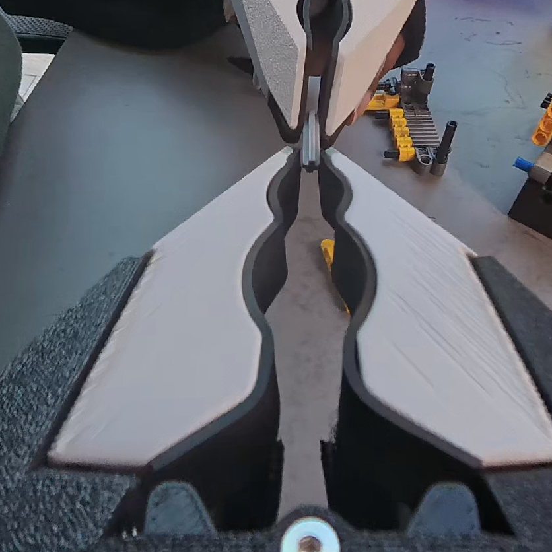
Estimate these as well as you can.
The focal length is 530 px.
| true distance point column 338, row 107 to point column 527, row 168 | 12.7 cm |
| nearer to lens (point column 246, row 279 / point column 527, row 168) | Point column 246, row 279 |
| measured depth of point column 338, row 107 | 14.7 cm |
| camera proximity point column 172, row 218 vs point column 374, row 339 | Point column 374, row 339 |
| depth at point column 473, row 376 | 7.4 cm |
